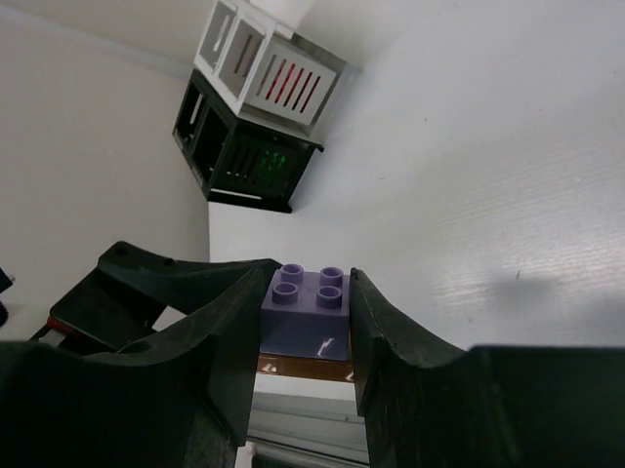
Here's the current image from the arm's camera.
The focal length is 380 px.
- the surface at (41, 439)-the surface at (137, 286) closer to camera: The surface at (41, 439).
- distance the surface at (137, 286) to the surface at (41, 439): 8 inches.
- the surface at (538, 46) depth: 12 inches.
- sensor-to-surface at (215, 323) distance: 4 inches.
